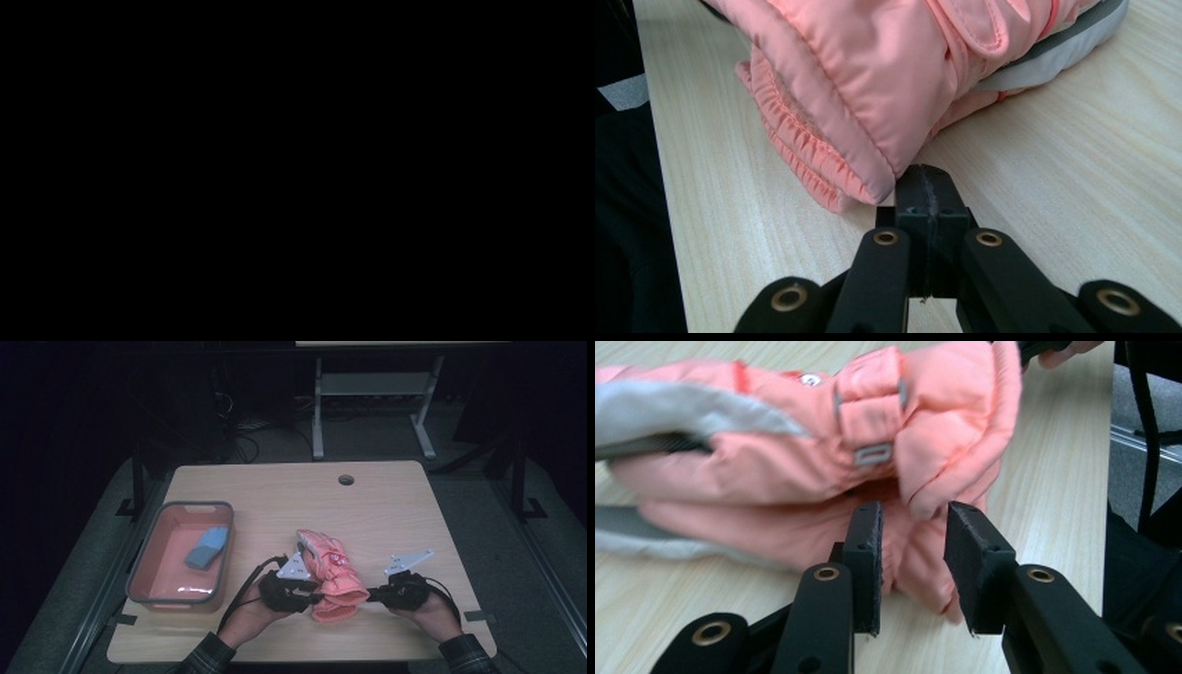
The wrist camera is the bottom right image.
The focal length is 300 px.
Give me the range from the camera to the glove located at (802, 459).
13 centimeters.
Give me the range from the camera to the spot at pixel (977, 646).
15 centimeters.
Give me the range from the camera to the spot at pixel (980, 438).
13 centimeters.
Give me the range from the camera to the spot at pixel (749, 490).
14 centimeters.
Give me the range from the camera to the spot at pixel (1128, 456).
126 centimeters.
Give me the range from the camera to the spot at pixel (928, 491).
12 centimeters.
